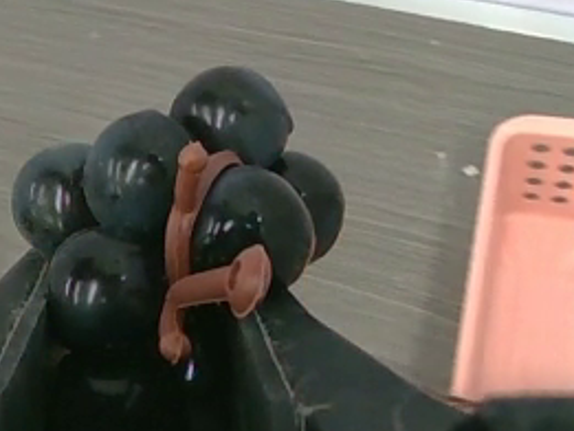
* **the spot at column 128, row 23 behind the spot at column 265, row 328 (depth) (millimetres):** 517
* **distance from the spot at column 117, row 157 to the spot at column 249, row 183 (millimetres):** 18
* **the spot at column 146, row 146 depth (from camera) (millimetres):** 117
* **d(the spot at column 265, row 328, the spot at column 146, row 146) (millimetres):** 30
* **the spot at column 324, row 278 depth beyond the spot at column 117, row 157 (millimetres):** 399
